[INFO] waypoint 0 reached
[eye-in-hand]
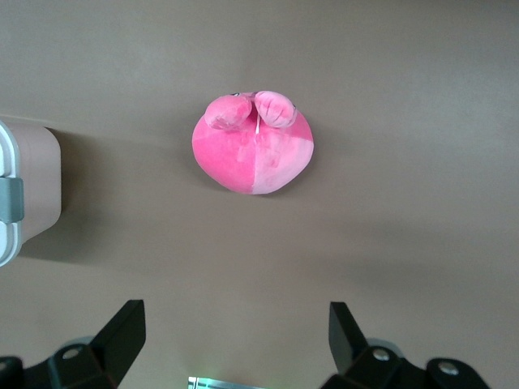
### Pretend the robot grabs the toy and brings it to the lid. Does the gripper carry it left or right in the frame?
Left.

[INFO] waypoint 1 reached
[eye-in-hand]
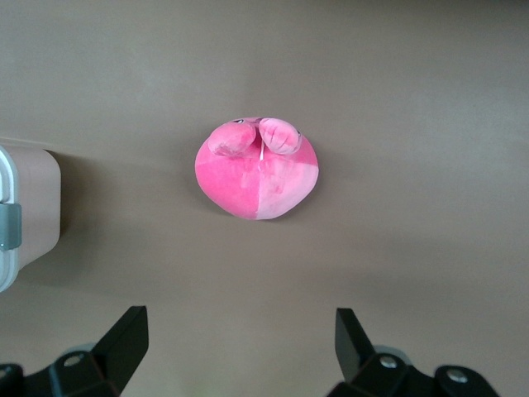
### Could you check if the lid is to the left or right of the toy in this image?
Left.

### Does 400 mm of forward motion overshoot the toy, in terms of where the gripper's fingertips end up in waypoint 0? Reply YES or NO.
YES.

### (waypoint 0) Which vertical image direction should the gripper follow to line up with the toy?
Up.

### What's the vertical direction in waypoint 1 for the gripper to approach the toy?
Up.

